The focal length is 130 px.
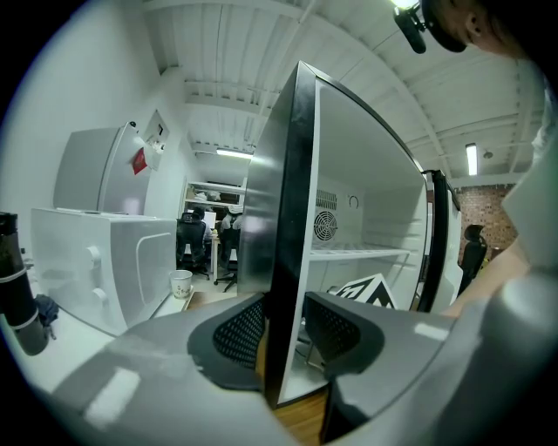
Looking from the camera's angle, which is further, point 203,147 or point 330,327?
point 203,147

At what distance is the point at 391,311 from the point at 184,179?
11.849 ft

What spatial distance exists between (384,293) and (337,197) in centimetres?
31.6

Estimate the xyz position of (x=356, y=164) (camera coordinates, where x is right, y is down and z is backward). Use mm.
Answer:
(165, -140, -257)

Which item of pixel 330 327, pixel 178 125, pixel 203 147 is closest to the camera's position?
pixel 330 327

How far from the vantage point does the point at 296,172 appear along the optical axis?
9.0 centimetres

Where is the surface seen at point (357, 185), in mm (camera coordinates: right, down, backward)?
(235, -130, -369)

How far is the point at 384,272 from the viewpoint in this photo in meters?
0.325

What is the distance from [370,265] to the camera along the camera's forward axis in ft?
1.229

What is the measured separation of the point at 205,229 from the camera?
2012 millimetres

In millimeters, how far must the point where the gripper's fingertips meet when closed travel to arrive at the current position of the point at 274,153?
121

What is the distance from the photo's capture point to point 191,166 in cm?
284.6

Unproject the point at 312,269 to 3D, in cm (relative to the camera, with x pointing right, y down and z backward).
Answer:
(8.4, 12.2, -35.6)

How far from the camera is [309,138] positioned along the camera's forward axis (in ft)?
0.308

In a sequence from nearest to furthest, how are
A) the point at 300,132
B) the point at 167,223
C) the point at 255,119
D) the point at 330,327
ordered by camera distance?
the point at 330,327 < the point at 300,132 < the point at 167,223 < the point at 255,119

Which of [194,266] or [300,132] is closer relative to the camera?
[300,132]

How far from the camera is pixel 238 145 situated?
9.373 feet

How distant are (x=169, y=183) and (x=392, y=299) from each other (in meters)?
2.833

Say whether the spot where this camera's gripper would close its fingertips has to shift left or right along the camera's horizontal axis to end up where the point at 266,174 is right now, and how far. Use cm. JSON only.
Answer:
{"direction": "left", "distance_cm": 2.4}

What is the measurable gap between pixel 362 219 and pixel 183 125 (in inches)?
115.23

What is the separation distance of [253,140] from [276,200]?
326.5 centimetres

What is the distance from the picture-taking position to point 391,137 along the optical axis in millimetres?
155

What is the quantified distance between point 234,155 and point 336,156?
9.832 feet

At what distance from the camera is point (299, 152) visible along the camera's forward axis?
9.1 cm

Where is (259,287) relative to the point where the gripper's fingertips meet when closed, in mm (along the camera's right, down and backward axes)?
(-29, 2, -2)

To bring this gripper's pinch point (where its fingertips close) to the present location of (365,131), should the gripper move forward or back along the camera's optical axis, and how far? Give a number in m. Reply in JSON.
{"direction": "forward", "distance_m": 0.048}
